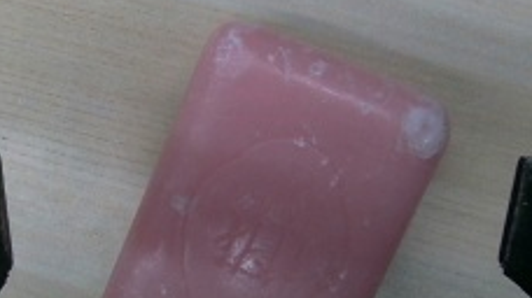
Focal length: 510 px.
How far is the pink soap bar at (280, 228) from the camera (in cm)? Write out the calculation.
Actual size ≈ 5.0 cm
Opposite edges: (156, 170), (382, 276)
Size in the image = √((382 − 156)² + (276 − 170)²) = 250 px
Distance = focal length × actual size / size in the image = 510 × 5.0 / 250 = 10.2 cm
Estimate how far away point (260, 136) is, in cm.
10.0
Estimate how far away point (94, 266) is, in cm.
13.8
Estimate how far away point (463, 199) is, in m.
0.124
